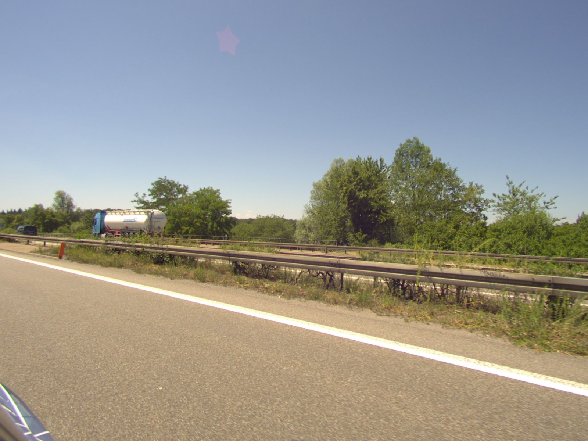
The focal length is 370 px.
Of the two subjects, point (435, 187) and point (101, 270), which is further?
point (435, 187)

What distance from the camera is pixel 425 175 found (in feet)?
105

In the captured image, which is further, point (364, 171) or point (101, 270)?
point (364, 171)

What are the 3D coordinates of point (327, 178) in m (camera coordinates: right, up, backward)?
(4.42, 5.35, -47.24)

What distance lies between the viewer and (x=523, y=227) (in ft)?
84.6

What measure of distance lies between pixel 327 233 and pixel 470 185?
15649 millimetres

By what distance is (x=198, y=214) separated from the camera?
5072cm

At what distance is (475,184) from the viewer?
122 feet

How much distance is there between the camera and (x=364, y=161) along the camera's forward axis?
132 ft

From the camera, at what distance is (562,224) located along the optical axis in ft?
96.9

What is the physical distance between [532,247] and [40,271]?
27.0 metres

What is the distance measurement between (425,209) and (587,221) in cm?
1262

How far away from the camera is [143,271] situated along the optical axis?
12092 mm

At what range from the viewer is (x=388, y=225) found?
125ft

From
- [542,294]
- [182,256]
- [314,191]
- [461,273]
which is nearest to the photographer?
[542,294]

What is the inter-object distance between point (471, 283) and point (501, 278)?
0.49 m

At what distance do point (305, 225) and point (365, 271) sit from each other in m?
41.6

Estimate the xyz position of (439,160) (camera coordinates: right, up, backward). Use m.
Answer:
(13.75, 5.53, -34.33)

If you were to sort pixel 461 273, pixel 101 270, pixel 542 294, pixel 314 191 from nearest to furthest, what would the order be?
pixel 542 294
pixel 461 273
pixel 101 270
pixel 314 191

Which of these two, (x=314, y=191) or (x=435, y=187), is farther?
(x=314, y=191)

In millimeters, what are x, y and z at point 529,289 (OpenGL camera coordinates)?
(3724, -1053, -5713)

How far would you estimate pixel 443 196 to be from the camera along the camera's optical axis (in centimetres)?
3727

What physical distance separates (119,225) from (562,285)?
45.9m
